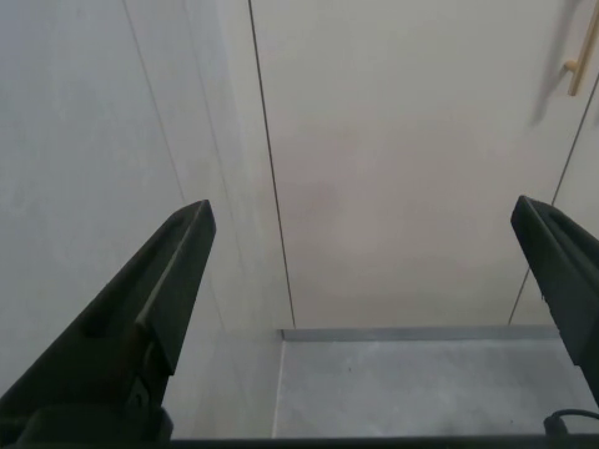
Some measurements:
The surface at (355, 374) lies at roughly 73.6 centimetres from the camera.
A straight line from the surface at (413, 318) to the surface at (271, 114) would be 42.3 centimetres long.
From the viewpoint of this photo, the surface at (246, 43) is 42.7 centimetres away.
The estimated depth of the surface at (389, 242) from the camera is 58.2 centimetres.
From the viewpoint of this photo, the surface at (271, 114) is 47.5 centimetres away.
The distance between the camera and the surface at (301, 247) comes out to 59.7 centimetres.
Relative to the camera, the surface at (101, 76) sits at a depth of 20.9 centimetres.
